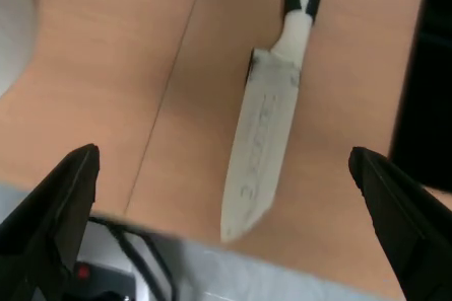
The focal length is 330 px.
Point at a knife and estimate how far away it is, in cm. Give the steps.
Pixel: (275, 64)
Endpoints: (242, 105), (292, 116)
Span in the image = √((292 - 242)² + (116 - 105)²) = 51 px
Physical span ≈ 4.2 cm
Depth = focal length · physical span / span in the image = 330 · 4.2 / 51 = 27.2 cm
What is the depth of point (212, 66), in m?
0.306
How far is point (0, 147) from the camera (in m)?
0.306
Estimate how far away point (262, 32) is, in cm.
30.7
